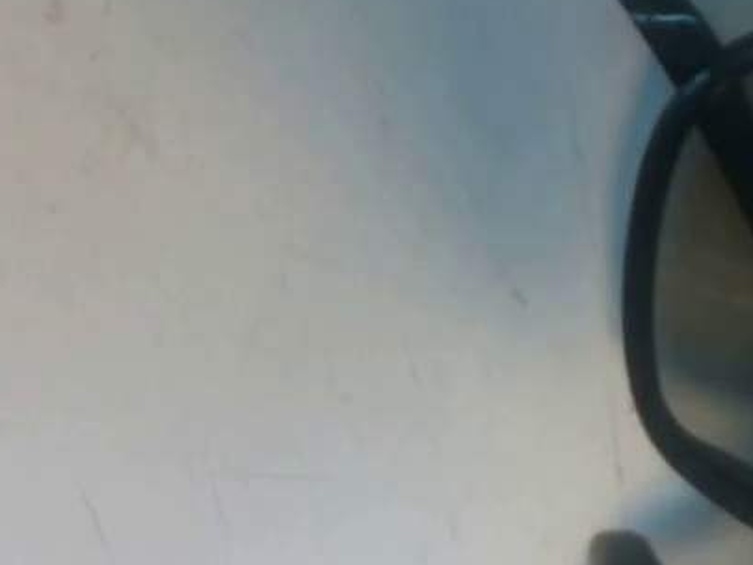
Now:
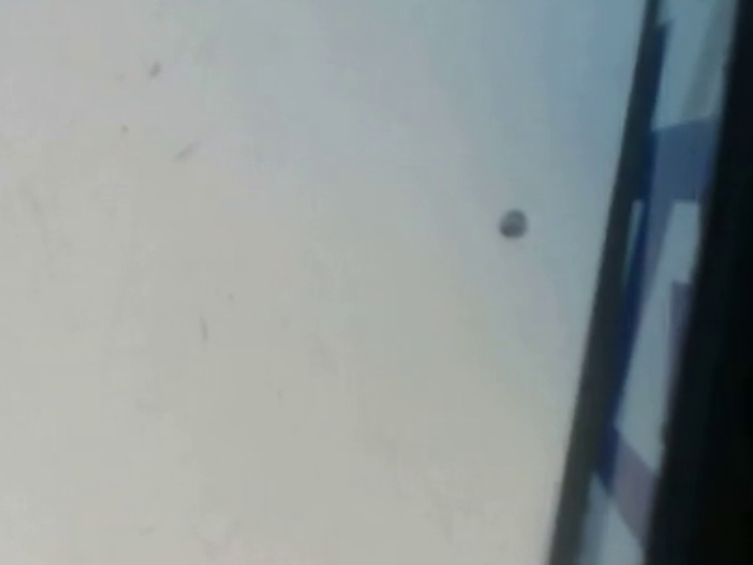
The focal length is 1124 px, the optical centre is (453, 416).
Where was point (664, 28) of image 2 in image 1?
out of view
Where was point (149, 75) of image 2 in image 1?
out of view
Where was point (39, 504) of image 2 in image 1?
out of view
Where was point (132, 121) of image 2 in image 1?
out of view
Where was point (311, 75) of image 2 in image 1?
out of view
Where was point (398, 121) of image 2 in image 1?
out of view
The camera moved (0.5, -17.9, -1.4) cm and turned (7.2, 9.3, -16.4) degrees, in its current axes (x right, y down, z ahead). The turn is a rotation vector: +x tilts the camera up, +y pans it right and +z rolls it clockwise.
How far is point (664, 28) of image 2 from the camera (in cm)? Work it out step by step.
Match in image 1: out of view, so can't triangulate
Estimated depth ≈ 13.6 cm
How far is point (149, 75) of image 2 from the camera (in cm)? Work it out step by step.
Match in image 1: out of view, so can't triangulate
Estimated depth ≈ 13.7 cm
